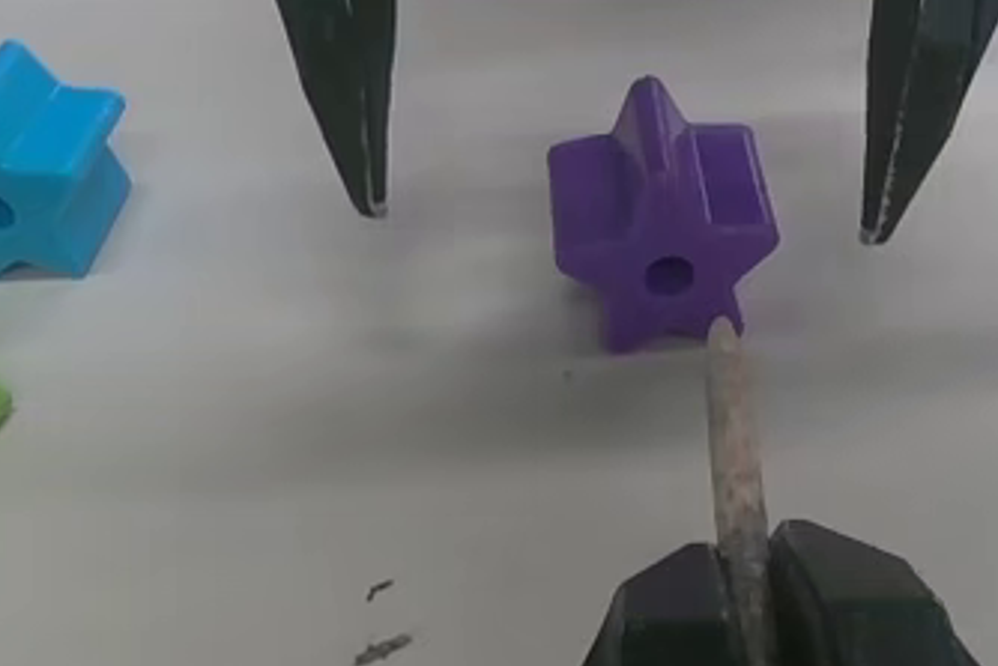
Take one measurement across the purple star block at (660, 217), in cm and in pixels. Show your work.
True span ≈ 3.9 cm
Opposite edges: (631, 89), (689, 342)
Apparent span = √((689 − 631)² + (342 − 89)²) = 260 px
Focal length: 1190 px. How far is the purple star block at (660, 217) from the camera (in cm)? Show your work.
Depth = focal length × true span / apparent span = 1190 × 3.9 / 260 = 17.9 cm
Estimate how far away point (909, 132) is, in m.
0.155
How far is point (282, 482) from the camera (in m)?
0.171
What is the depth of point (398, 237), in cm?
20.8
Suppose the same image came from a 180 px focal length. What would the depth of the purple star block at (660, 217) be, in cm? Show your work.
Depth = focal length × true span / apparent span = 180 × 3.9 / 260 = 2.7 cm
